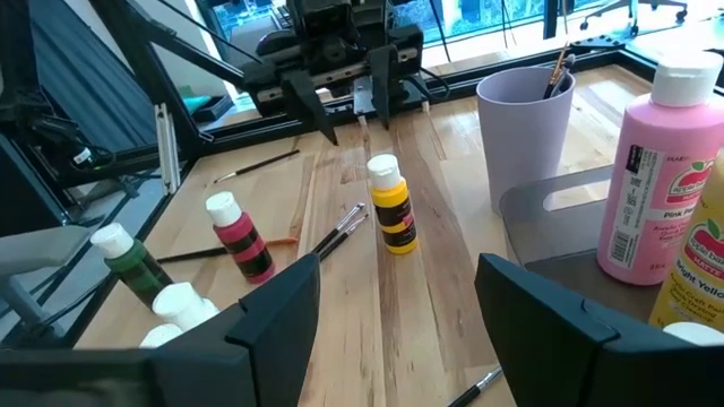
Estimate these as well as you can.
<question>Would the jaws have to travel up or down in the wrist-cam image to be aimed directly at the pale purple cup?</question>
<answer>up</answer>
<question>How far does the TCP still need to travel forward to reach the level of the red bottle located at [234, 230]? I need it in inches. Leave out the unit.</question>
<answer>8.1</answer>
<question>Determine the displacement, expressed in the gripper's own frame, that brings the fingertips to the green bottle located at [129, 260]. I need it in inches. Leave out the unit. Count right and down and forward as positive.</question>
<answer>[-9.1, 4.4, 7.8]</answer>
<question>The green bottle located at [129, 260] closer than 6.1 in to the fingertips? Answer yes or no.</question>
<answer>no</answer>
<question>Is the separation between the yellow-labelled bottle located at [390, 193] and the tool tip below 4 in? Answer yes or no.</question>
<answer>no</answer>
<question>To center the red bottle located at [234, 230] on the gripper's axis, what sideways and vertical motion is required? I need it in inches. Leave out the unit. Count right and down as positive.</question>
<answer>[-5.2, 3.3]</answer>
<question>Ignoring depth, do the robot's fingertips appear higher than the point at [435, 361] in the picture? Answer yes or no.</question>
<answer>yes</answer>
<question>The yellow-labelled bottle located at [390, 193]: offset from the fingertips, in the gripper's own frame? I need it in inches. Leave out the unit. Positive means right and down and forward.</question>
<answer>[0.3, 1.9, 8.0]</answer>
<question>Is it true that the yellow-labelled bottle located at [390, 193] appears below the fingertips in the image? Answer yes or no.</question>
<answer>no</answer>
